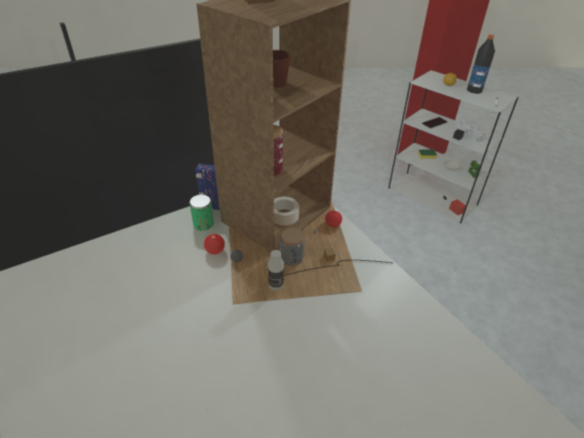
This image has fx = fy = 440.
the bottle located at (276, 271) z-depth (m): 1.30
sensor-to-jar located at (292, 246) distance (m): 1.38
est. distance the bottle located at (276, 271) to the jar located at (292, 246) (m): 0.12
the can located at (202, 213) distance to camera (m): 1.51
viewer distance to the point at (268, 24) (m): 1.01
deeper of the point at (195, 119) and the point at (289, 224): point at (195, 119)
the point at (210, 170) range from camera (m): 1.54
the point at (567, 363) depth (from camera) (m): 2.10
